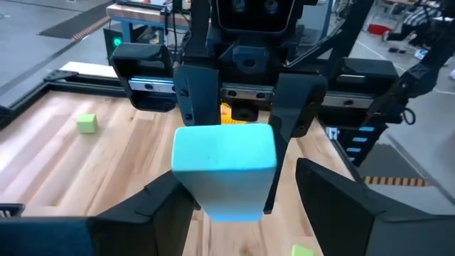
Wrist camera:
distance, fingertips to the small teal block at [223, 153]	4.1 cm.
